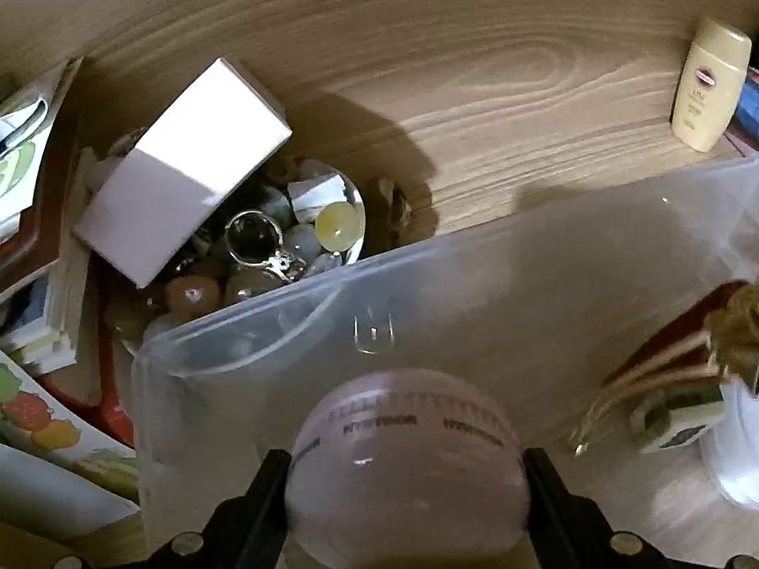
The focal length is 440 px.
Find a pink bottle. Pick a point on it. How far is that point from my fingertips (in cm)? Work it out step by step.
Where the fingertips would meet: at (406, 464), depth ~ 13.1 cm
Pink bottle: at (406, 471), depth ~ 8.4 cm
Ahead = object depth - fingertip depth = 8.4 - 13.1 = -4.7 cm
Right of the fingertips ~ 0.0 cm
Down from the fingertips ~ -1.1 cm
Total distance = sqrt(ahead**2 + right**2 + down**2) = sqrt((-4.7)**2 + 0.0**2 + (-1.1)**2) = 4.8 cm
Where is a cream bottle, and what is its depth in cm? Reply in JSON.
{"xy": [709, 86], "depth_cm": 19.6}
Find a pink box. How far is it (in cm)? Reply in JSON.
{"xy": [188, 172], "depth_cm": 10.7}
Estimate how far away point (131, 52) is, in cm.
10.5
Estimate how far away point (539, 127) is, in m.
0.225
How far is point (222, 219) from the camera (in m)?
0.136
